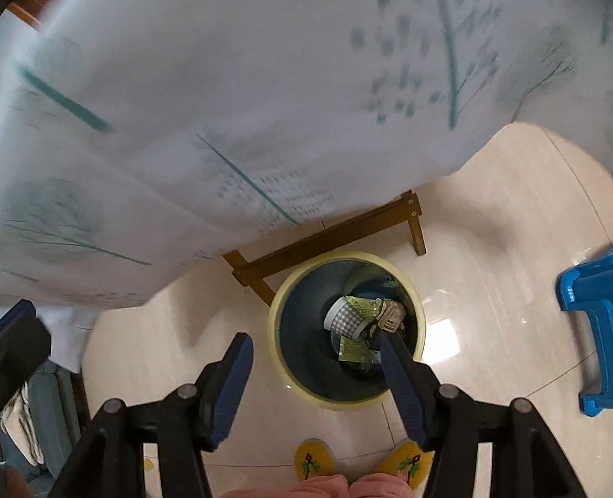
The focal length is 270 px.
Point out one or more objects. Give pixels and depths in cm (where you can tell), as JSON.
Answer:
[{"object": "checked paper cup", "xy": [343, 319], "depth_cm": 57.0}, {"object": "brown carton", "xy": [392, 314]}]

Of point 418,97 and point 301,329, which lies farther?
point 301,329

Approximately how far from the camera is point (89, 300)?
19.2 cm

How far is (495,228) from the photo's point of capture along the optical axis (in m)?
0.53

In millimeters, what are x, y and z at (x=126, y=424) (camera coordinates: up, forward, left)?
(-54, 58, 58)

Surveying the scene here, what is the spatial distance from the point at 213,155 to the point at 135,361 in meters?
1.07

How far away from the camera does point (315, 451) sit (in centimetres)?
50.0

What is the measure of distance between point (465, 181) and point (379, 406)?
1.943ft

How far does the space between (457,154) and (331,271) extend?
347 millimetres

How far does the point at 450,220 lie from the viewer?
58.1cm

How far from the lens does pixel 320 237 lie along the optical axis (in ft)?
1.63

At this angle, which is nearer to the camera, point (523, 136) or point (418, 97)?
point (418, 97)

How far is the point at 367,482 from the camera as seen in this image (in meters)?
0.38

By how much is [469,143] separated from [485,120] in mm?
20

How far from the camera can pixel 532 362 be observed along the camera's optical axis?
0.41 m

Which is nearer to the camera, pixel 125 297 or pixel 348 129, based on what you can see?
pixel 348 129

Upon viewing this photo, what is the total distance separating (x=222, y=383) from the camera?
82 mm

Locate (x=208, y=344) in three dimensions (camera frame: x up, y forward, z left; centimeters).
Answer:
(-27.8, 72.4, 29.1)
